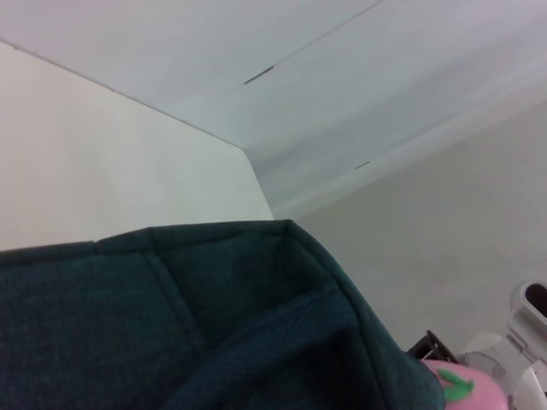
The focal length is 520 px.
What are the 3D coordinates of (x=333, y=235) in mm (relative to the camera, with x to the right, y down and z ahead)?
(197, 84, 1567)

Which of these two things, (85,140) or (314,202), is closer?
(85,140)

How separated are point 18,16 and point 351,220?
1.24 meters

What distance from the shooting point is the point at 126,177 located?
1.668ft

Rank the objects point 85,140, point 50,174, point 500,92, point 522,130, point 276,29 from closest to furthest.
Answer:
1. point 50,174
2. point 85,140
3. point 276,29
4. point 500,92
5. point 522,130

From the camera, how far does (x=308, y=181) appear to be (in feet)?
4.07

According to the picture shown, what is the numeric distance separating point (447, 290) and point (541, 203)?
0.35 metres

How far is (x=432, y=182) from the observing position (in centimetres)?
149.7

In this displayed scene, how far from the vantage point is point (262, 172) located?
41.08 inches

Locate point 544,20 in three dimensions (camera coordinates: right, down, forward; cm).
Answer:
(43.6, -29.6, 83.0)

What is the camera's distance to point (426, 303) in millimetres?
1518

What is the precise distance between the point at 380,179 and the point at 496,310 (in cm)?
48.8

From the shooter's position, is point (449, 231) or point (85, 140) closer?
point (85, 140)

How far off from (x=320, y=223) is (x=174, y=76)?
1.04 meters

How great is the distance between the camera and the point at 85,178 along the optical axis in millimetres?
446

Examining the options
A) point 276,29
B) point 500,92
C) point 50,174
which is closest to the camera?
point 50,174

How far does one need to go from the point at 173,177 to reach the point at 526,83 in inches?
35.63

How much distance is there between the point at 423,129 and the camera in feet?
3.90

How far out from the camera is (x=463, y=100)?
1093mm

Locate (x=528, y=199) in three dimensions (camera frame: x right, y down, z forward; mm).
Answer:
(715, -23, 1445)

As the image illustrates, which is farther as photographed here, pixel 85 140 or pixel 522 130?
pixel 522 130

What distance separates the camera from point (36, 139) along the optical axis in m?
0.41

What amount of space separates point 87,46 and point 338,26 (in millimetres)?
286
